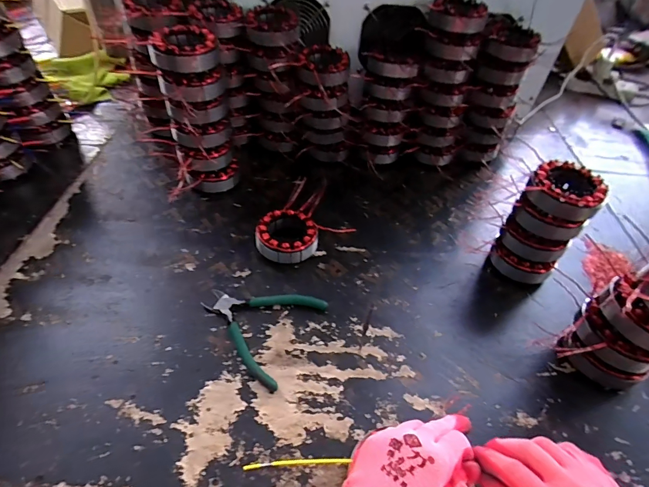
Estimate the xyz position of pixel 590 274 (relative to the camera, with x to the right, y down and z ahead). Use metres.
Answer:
(0.397, 0.047, 0.567)

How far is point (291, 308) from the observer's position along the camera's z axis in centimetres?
49.6

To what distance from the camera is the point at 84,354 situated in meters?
0.424

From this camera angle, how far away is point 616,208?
68.9 cm

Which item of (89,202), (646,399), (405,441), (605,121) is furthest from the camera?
(605,121)

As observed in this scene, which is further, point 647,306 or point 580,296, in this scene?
point 580,296

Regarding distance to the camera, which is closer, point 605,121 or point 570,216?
point 570,216

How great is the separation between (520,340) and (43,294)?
1.988 feet

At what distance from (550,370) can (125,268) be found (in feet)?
1.819

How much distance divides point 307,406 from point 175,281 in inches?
9.40

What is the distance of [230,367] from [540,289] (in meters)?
0.430

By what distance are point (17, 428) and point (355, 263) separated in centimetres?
42.0

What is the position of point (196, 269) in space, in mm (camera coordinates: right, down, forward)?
(-175, 35, 520)

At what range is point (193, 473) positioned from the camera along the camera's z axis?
355 millimetres

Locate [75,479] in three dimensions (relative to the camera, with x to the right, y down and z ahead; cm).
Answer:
(-22.6, 21.4, 34.5)

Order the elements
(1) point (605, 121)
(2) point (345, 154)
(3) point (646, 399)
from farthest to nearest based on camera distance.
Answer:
(1) point (605, 121), (2) point (345, 154), (3) point (646, 399)

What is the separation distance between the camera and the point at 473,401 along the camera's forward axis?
0.423m

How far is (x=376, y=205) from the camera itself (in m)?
0.653

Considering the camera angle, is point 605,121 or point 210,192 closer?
point 210,192

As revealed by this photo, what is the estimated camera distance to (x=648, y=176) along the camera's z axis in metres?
0.757

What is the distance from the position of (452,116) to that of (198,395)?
1.951ft

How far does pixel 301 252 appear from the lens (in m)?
0.530

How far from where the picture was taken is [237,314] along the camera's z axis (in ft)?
1.565
